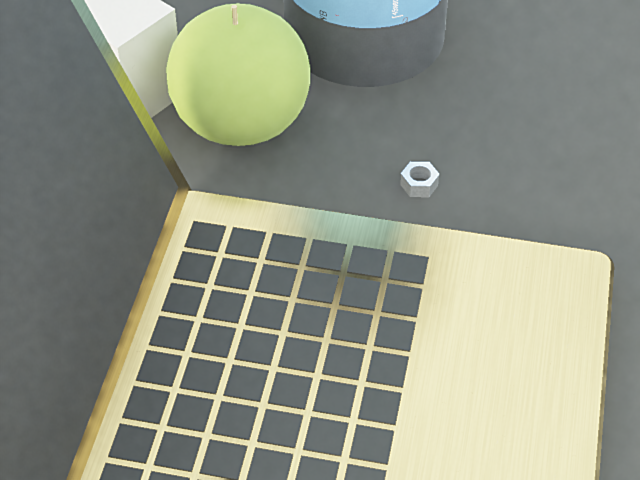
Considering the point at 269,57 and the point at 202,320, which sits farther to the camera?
the point at 269,57

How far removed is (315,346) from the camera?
0.554 metres

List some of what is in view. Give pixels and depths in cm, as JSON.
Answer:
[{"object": "nut", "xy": [419, 172], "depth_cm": 63.6}]

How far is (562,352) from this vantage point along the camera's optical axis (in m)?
0.553

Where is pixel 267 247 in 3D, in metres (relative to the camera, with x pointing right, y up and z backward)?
(-0.024, -0.003, -0.593)

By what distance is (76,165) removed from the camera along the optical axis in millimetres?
527

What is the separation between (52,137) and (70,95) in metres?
0.024

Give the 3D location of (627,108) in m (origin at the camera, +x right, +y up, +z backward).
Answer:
(0.160, 0.068, -0.671)

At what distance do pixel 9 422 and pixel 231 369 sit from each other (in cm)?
10.7

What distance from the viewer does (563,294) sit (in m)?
0.574

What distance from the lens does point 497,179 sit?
25.11 inches

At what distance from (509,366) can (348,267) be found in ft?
0.284

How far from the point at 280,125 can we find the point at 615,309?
0.596 ft

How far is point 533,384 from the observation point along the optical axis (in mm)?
543

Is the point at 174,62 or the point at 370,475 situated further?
the point at 174,62

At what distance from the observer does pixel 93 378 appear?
526 mm

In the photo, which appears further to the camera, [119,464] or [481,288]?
[481,288]

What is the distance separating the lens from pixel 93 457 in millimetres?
519
